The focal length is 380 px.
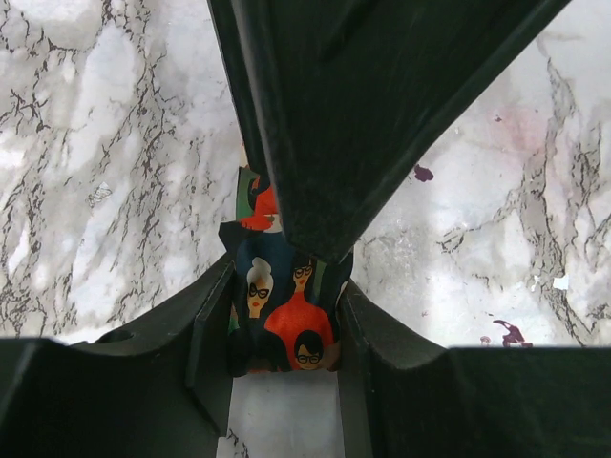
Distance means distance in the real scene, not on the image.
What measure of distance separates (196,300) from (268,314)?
2.7cm

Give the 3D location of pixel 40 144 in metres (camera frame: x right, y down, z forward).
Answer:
(-0.117, -0.039, 0.161)

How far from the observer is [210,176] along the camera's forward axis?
0.535 ft

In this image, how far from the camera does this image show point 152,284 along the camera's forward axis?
0.150 meters

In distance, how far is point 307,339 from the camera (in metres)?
0.113

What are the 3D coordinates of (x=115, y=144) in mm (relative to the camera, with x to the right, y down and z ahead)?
(-85, -39, 164)

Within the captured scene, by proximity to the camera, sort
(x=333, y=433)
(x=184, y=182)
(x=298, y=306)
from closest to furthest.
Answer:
(x=298, y=306), (x=333, y=433), (x=184, y=182)

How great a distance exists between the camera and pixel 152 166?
0.532 ft

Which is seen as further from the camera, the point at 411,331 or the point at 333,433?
the point at 333,433

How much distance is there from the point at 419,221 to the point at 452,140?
44 millimetres

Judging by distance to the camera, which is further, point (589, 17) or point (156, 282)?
point (589, 17)

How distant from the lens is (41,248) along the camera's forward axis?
151 mm

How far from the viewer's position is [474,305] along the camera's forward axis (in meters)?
0.157

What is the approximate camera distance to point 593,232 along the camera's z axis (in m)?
0.169

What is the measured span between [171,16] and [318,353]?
174 millimetres

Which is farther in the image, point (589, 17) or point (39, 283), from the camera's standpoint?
point (589, 17)

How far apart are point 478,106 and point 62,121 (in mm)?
194

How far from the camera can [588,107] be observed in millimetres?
185

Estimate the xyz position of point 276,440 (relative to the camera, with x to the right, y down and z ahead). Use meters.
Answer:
(-0.012, 0.077, 0.139)

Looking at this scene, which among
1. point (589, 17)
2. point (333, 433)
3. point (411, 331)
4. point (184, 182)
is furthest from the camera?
point (589, 17)

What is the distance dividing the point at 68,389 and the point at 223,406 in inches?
3.12

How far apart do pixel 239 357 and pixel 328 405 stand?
2.00 inches

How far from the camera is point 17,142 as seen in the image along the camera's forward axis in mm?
161
